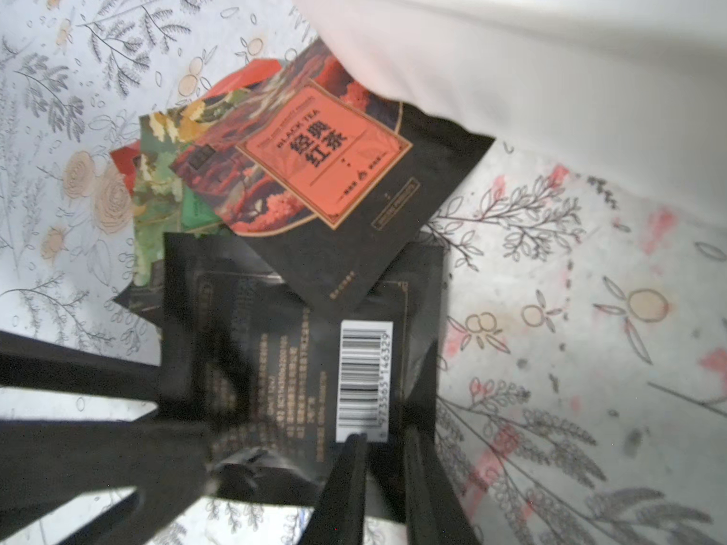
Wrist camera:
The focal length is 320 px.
the red-labelled black tea sachet at [324, 164] depth value: 4.1 inches
front-most of the spot at pixel [127, 336], the spot at pixel [441, 145]: The spot at pixel [441, 145]
depth of the spot at pixel [51, 258]: 7.7 inches
distance between the spot at pixel [367, 368] and the red-labelled black tea sachet at [324, 164]: 2.5 inches
real distance the spot at pixel [160, 526] to the spot at pixel [567, 423]: 4.3 inches
farther one between the spot at pixel [160, 526] and the spot at pixel [20, 409]: The spot at pixel [20, 409]
